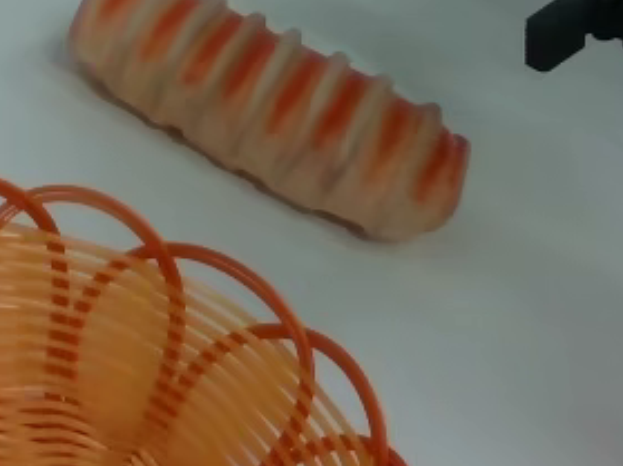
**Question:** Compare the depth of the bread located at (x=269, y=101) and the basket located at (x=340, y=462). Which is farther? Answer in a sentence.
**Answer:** Checking the bread located at (x=269, y=101) against the basket located at (x=340, y=462), the farther from the camera turns out to be the bread.

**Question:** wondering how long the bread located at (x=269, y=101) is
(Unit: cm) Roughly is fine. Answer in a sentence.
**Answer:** Physically, the bread located at (x=269, y=101) is about 14 centimetres in length.

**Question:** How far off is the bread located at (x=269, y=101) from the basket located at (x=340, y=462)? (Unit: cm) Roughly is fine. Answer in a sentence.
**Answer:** The actual distance between the basket located at (x=340, y=462) and the bread located at (x=269, y=101) is close to 15 centimetres.

